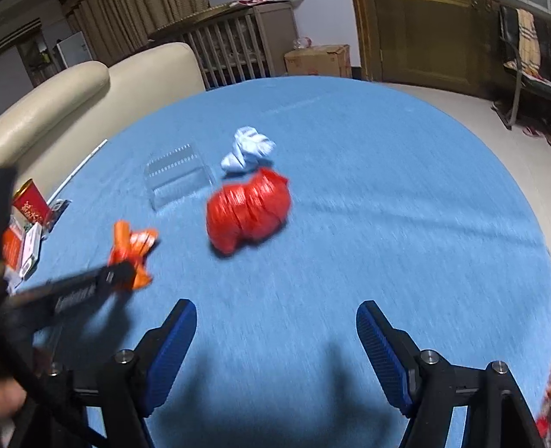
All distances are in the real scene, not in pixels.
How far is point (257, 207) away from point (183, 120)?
403 mm

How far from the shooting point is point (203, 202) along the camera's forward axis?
11.14 inches

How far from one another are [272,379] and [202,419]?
0.055 m

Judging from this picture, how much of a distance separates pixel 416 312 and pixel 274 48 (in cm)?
209.0

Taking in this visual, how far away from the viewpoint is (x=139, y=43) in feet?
8.278

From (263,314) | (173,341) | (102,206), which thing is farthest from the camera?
(102,206)

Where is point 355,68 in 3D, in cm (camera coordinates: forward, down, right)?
(204.6, -141.4, 72.3)

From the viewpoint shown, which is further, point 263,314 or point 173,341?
point 263,314

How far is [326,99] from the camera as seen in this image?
16.38 inches

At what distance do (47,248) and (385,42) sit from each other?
100.02 inches

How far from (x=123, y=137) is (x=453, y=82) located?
8.165 feet

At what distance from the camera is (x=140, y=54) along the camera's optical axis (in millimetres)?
657

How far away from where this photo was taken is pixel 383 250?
0.194 metres

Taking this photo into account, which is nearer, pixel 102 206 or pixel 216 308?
pixel 216 308

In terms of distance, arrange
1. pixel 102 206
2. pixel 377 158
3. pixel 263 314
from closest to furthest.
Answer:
pixel 263 314
pixel 377 158
pixel 102 206

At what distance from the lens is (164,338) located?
81 millimetres

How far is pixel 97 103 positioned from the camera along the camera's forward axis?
549mm

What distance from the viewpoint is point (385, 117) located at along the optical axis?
338mm

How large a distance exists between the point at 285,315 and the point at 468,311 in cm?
13.1

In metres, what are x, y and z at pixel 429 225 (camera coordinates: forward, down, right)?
(0.198, 0.001, 0.129)

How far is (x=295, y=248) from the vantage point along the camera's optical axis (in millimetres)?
214

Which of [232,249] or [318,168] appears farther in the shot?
[318,168]

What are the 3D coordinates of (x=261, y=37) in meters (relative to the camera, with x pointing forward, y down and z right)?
(1.572, -1.336, -0.097)
